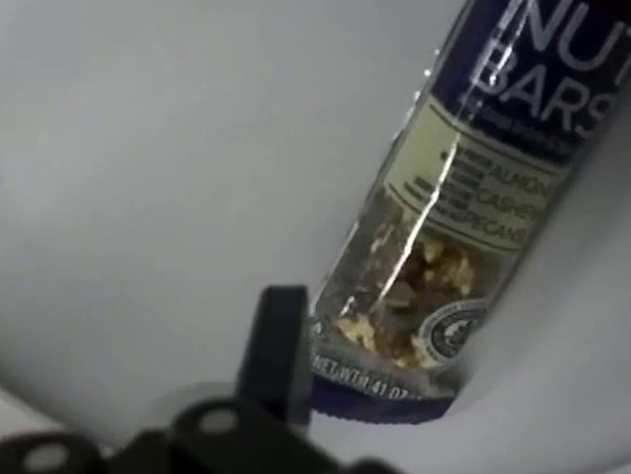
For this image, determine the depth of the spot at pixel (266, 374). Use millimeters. 129
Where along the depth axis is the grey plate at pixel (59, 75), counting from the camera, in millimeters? 214
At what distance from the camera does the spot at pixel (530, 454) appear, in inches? 9.9
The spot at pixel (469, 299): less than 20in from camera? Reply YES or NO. YES
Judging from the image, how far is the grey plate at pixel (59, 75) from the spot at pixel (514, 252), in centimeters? 10.5
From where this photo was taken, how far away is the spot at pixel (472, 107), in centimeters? 19.5
